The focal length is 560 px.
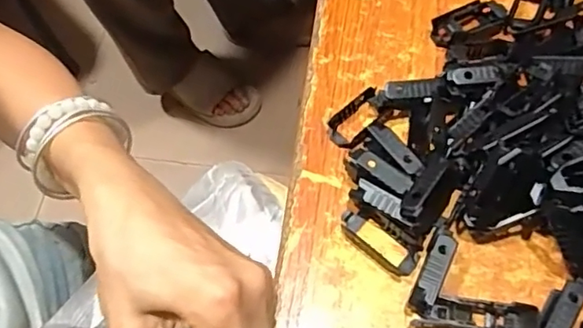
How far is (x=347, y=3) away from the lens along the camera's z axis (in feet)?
1.417

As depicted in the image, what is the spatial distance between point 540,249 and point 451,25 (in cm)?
16.6

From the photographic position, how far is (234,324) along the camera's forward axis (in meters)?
0.226

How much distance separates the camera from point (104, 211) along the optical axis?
0.844 ft

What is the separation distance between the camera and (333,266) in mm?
339

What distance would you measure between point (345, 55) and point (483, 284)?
18.3cm

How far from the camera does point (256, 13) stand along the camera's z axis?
3.479ft

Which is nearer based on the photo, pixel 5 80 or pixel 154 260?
pixel 154 260

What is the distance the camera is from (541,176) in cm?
32.6

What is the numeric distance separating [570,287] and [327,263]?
0.436 ft

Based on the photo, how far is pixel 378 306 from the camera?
0.328 metres

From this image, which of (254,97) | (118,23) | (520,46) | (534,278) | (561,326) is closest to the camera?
(561,326)

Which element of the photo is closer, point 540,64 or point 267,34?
point 540,64

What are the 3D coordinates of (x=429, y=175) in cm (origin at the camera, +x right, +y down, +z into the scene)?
(8.1, 0.7, 33.3)

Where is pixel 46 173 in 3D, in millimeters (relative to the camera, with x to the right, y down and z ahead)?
(-139, 5, 316)

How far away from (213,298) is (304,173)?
0.510ft

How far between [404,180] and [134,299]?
0.175 m

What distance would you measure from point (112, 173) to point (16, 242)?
0.203 metres

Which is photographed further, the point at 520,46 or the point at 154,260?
the point at 520,46

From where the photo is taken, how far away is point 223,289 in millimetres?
225

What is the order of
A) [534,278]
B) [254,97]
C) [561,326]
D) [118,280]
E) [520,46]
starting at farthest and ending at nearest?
[254,97] > [520,46] > [534,278] > [561,326] > [118,280]

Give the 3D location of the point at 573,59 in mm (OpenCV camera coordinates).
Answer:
(181, -67, 362)

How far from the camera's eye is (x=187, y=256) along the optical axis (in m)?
0.236
